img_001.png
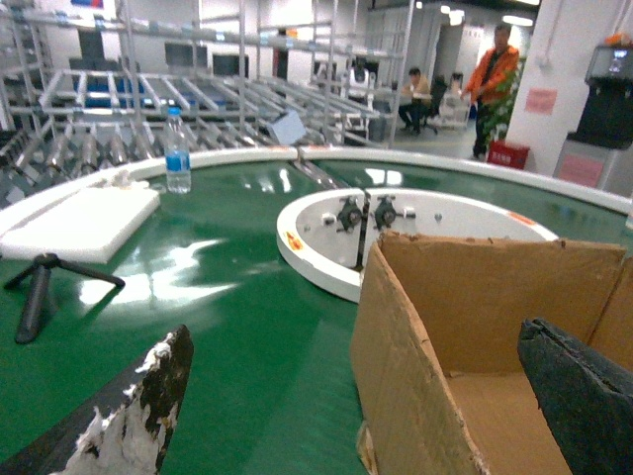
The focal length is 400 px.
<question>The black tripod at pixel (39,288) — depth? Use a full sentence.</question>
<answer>The photo places the black tripod at pixel (39,288) at a depth of 0.550m.</answer>
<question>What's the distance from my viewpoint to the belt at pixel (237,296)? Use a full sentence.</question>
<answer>In camera coordinates, the belt at pixel (237,296) has a depth of 0.653m.</answer>
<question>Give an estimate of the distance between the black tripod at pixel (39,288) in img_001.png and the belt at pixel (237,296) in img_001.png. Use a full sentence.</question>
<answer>A string stretched from the black tripod at pixel (39,288) in img_001.png to the belt at pixel (237,296) in img_001.png would measure 0.275m.</answer>
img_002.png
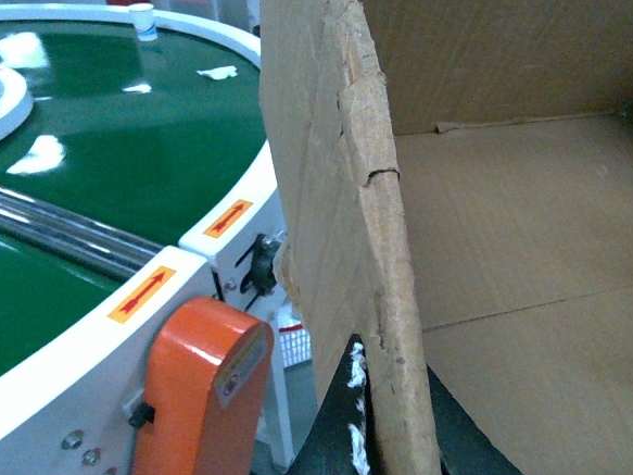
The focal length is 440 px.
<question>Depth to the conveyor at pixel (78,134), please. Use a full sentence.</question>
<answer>From the lens, the conveyor at pixel (78,134) is about 0.890m away.</answer>
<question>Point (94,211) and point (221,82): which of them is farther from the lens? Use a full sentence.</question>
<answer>Looking at point (94,211) and point (221,82), the one further back is point (221,82).</answer>
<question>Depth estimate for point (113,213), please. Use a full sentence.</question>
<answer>The camera is separated from point (113,213) by 0.669m.</answer>
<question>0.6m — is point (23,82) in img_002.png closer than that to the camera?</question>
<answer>No</answer>
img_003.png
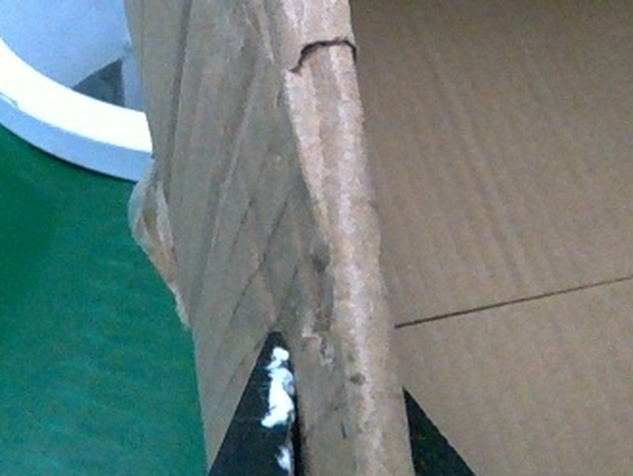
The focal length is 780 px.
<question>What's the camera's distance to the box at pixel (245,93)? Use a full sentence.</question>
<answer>The z-distance from the camera to the box at pixel (245,93) is 0.095m.</answer>
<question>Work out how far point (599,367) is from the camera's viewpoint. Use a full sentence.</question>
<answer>The camera is separated from point (599,367) by 0.277m.</answer>
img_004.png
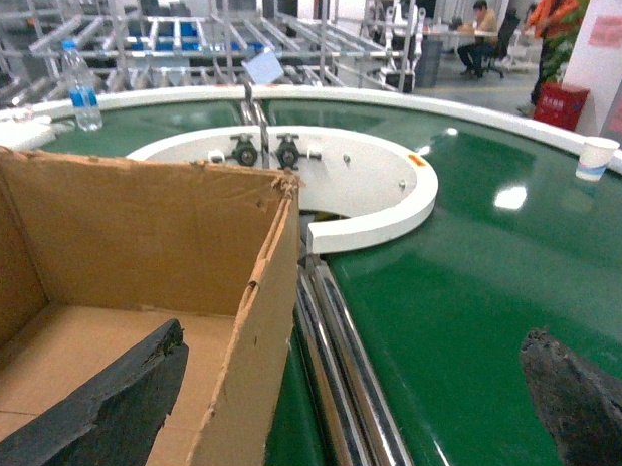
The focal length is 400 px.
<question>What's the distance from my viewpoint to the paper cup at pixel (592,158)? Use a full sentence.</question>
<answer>The depth of the paper cup at pixel (592,158) is 0.915m.</answer>
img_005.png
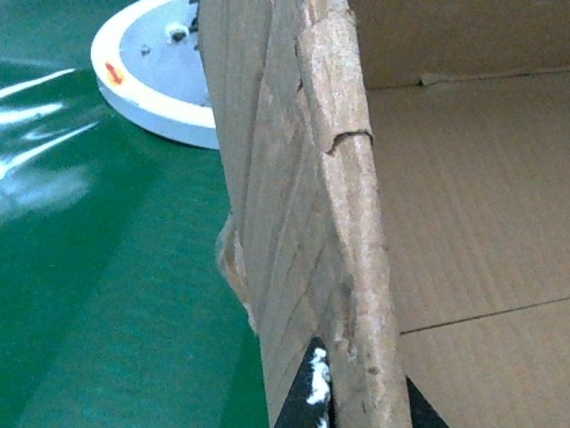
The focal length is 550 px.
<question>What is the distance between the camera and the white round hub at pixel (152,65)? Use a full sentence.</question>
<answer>The range from the camera to the white round hub at pixel (152,65) is 0.956m.</answer>
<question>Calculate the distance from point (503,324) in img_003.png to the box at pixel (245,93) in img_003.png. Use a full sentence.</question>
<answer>Point (503,324) in img_003.png and the box at pixel (245,93) in img_003.png are 0.201m apart.</answer>
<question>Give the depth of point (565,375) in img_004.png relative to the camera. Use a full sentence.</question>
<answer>Seen from the camera, point (565,375) in img_004.png lies at a depth of 0.082m.</answer>
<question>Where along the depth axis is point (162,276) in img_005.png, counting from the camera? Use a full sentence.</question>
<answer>From where the picture was taken, point (162,276) in img_005.png is about 0.521m away.</answer>
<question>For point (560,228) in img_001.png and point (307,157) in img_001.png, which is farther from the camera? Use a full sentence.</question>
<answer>As for point (560,228) in img_001.png and point (307,157) in img_001.png, the farther away is point (307,157) in img_001.png.</answer>
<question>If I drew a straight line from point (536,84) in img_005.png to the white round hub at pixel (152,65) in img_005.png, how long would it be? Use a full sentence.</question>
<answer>Point (536,84) in img_005.png and the white round hub at pixel (152,65) in img_005.png sit about 0.735m from each other.</answer>
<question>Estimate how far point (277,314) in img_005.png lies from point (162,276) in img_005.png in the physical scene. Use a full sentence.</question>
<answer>Taking depth into account, point (162,276) in img_005.png and point (277,314) in img_005.png are 0.402m apart.</answer>
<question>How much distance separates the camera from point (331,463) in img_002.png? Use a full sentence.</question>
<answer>Point (331,463) in img_002.png is at a depth of 0.060m.</answer>
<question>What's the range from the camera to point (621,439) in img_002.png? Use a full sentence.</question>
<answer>Point (621,439) in img_002.png lies at roughly 0.229m from the camera.</answer>
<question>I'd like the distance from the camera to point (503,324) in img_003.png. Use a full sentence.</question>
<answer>The photo places point (503,324) in img_003.png at a depth of 0.276m.</answer>
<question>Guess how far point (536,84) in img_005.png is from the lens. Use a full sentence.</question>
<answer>The camera sees point (536,84) in img_005.png at a depth of 0.357m.</answer>
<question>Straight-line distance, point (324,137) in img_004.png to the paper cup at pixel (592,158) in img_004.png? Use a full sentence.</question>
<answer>The Euclidean distance from point (324,137) in img_004.png to the paper cup at pixel (592,158) in img_004.png measures 0.629m.</answer>
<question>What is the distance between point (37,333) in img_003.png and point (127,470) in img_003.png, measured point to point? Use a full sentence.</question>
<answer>Going straight from point (37,333) in img_003.png to point (127,470) in img_003.png covers 0.109m.</answer>
